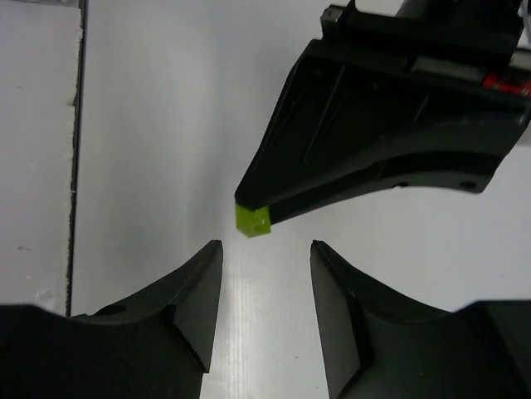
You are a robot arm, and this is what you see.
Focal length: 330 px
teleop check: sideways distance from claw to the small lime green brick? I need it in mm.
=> 6 left
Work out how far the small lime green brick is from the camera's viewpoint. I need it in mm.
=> 161
